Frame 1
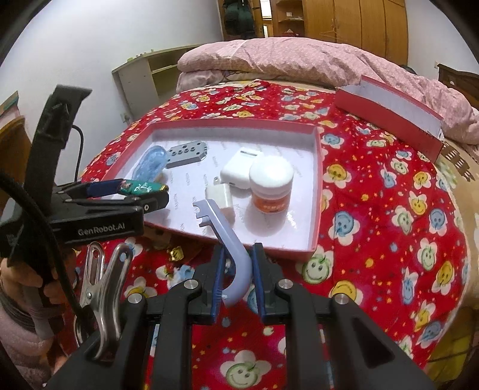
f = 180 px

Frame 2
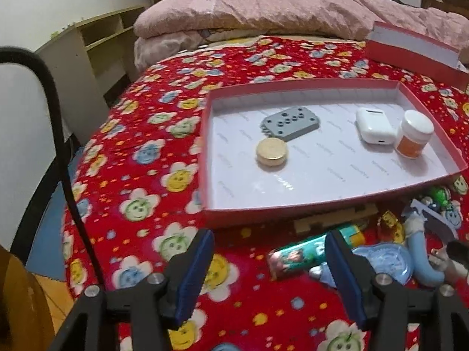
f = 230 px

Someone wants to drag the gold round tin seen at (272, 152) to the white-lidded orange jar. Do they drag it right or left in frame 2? right
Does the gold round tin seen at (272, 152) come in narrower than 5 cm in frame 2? yes
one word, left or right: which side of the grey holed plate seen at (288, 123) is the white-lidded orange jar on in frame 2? right
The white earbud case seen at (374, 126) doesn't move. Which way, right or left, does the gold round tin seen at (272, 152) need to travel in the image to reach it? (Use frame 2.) right
